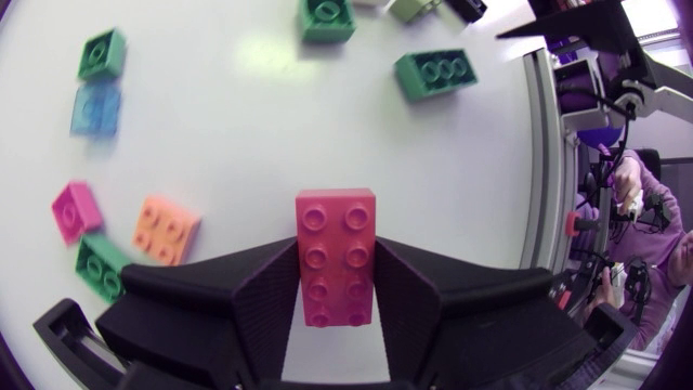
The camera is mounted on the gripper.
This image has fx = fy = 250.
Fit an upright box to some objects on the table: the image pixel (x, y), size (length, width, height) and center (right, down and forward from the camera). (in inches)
- green toy brick: [422, 75], [2.7, 1.2, 0.9], [2.7, -3.5, 6.2] in

